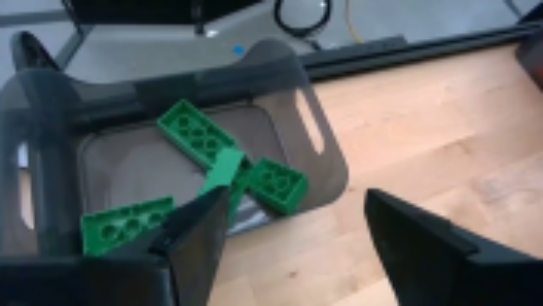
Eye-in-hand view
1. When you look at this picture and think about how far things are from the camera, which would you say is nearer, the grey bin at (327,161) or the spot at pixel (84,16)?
the grey bin at (327,161)
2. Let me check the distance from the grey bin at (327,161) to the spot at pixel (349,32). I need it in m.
1.5 meters
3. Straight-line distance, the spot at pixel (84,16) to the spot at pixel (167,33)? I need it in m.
0.3 meters
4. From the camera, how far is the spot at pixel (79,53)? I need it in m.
1.2 meters
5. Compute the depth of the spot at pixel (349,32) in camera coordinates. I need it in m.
1.5 meters
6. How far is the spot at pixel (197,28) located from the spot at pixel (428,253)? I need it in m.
1.5 meters
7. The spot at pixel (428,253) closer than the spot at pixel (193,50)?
yes
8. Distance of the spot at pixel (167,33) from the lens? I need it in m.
1.3 meters
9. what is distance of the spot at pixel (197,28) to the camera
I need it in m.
1.3 meters
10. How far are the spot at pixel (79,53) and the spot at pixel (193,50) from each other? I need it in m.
0.5 meters
